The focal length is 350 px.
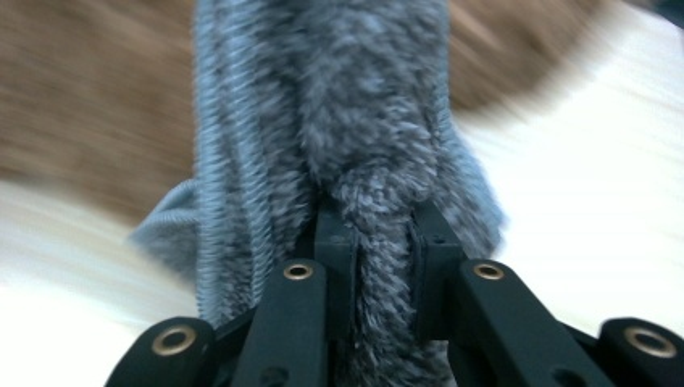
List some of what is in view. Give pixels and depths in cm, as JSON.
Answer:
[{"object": "grey knitted garment", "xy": [323, 121], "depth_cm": 8.3}]

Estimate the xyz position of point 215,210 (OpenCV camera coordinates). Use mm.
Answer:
(-32, 4, 90)

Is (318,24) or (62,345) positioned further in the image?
(62,345)

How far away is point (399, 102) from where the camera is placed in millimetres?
83

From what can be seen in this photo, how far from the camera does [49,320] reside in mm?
166

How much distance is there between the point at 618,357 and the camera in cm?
5.5

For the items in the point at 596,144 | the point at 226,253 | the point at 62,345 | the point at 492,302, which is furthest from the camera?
the point at 596,144

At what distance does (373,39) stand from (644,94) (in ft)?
1.036

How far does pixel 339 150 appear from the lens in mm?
84

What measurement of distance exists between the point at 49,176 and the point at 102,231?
0.045 m

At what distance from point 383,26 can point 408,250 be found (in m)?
0.051

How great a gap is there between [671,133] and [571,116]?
0.255 feet

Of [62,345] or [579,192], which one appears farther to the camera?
[579,192]

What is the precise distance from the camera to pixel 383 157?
85 millimetres

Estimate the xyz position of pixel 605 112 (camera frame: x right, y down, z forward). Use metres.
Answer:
(0.204, -0.063, 0.266)

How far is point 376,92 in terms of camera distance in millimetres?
82

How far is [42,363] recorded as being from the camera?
15.8 cm

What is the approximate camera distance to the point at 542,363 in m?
0.048
